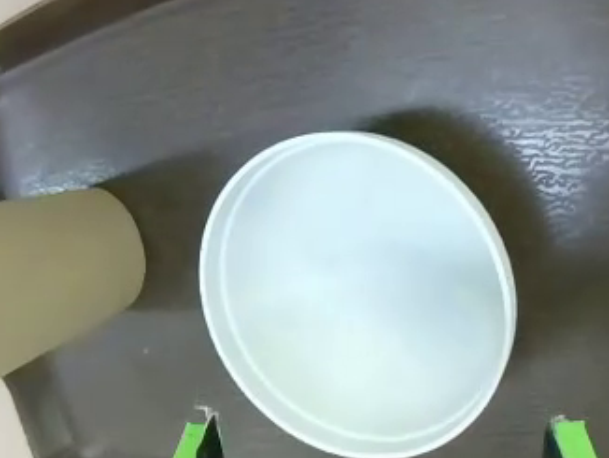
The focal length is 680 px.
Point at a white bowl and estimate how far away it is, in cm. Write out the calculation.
Location: (357, 279)
Edge pixels: (357, 133), (357, 457)
Size in the image = 457 − 133 = 324 px
Actual size ≈ 12.2 cm
Distance = focal length × actual size ÷ size in the image = 680 × 12.2 ÷ 324 = 25.6 cm
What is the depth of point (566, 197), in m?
0.243
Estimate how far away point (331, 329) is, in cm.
27.6
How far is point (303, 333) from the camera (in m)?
0.278
